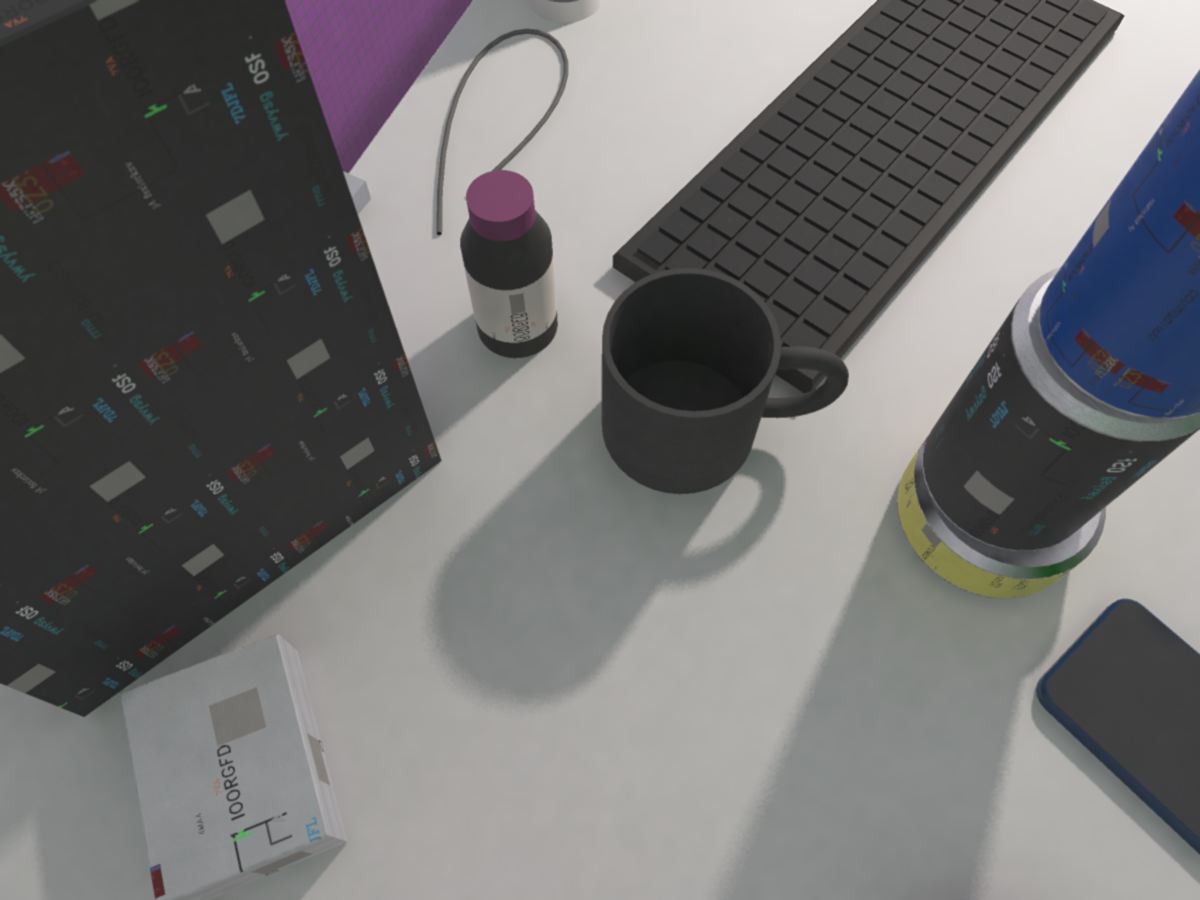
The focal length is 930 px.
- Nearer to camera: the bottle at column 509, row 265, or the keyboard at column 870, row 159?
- That's the bottle.
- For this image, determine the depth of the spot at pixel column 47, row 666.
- The depth is 35.8 cm.
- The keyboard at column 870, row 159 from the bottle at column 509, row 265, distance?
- I'd say 23.7 cm.
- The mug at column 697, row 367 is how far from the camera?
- The mug at column 697, row 367 sits about 48.0 cm away.
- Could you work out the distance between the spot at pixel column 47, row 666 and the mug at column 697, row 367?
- Best guess: 31.7 cm.
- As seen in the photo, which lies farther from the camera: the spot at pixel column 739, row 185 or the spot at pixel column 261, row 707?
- The spot at pixel column 739, row 185 is deeper.
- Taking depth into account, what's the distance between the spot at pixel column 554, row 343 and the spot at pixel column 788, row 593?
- Straight line: 17.7 cm.
